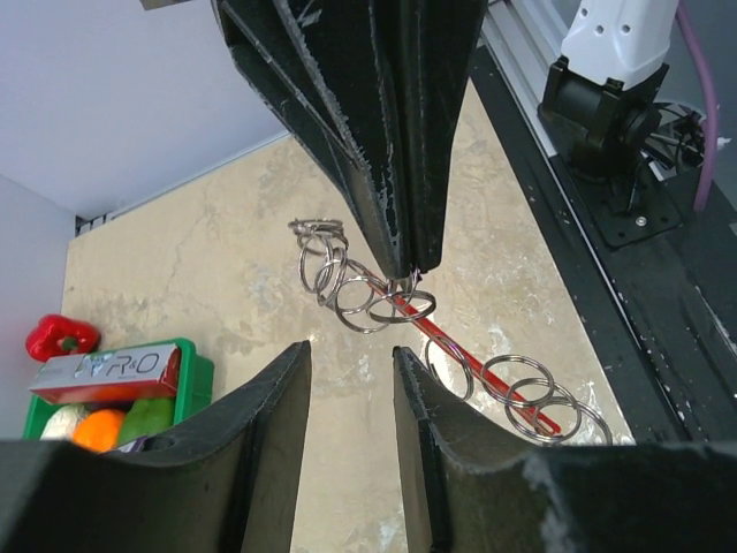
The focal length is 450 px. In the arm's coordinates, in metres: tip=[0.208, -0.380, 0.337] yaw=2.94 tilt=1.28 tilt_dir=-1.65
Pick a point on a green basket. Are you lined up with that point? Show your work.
Green basket: at (196, 368)
Going straight down, the gripper lands at: (493, 433)
Offset right in the picture ≈ -0.328 m
Offset up in the picture ≈ 0.082 m
Picture right, in the arm's axes = (cos(yaw), sin(yaw)) = (cos(2.94), sin(2.94)) = (-0.980, 0.200)
Picture up, in the arm's axes = (-sin(yaw), cos(yaw)) = (-0.200, -0.980)
Move = offset right × picture right + offset up × picture up = -0.328 × (-0.980, 0.200) + 0.082 × (-0.200, -0.980) = (0.305, -0.146) m
New position = tip + move = (0.208, -0.380) + (0.305, -0.146) = (0.513, -0.526) m
Distance to move = √(0.305² + (-0.146)²) = 0.338 m
Lined up (within 0.02 m)? 0.338 ≥ 0.02, so no
